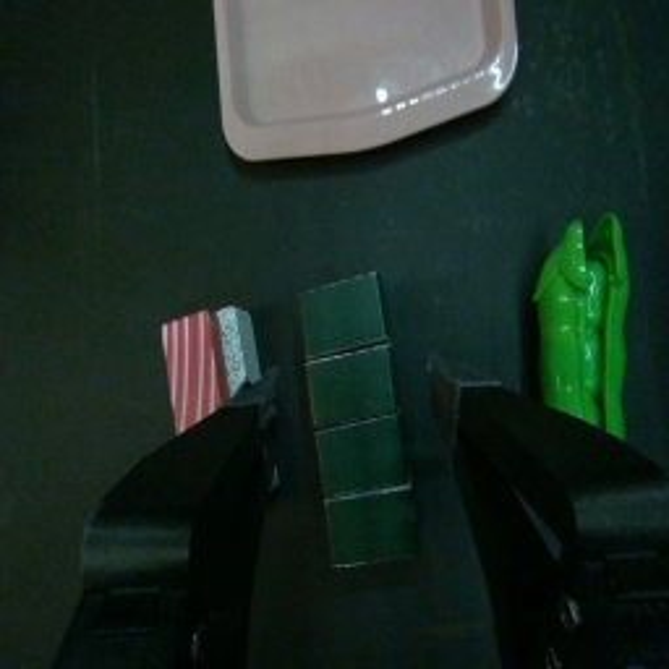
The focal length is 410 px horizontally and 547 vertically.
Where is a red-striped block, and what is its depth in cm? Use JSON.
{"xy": [199, 388], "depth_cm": 19.7}
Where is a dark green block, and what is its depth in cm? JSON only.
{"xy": [346, 314], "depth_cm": 18.5}
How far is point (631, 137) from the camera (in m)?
0.20
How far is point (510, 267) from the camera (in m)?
0.21
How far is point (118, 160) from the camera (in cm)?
25.1
